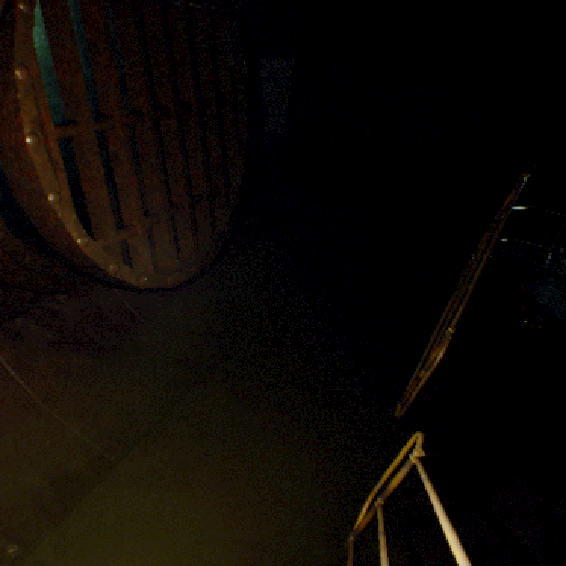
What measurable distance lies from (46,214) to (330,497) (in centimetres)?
294

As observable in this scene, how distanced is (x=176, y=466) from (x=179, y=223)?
6.38ft

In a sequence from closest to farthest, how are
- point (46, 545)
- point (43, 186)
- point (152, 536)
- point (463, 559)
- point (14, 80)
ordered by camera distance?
point (463, 559)
point (14, 80)
point (43, 186)
point (46, 545)
point (152, 536)

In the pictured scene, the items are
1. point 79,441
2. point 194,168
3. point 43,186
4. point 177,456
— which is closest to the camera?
point 43,186

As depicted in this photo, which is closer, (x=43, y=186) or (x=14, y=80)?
(x=14, y=80)

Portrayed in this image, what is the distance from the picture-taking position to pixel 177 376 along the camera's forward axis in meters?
4.18

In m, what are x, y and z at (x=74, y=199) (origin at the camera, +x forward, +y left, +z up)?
(4.76, 2.08, 0.82)

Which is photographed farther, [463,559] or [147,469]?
[147,469]

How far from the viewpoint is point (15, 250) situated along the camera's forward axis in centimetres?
317

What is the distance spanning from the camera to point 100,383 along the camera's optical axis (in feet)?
12.4

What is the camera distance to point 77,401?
358cm

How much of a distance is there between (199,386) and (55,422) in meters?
1.30

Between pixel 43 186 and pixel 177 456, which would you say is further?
pixel 177 456

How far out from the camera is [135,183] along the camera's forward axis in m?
3.32

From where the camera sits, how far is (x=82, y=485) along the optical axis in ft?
10.2

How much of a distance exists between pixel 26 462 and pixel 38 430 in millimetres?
247

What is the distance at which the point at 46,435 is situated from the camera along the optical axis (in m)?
3.28

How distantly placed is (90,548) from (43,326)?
1734mm

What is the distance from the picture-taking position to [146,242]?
348cm

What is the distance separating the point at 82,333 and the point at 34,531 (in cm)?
163

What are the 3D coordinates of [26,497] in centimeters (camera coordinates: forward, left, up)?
(292, 163, -136)

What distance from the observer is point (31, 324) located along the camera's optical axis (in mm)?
3718

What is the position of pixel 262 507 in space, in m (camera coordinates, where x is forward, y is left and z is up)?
(3.55, 0.16, -1.69)
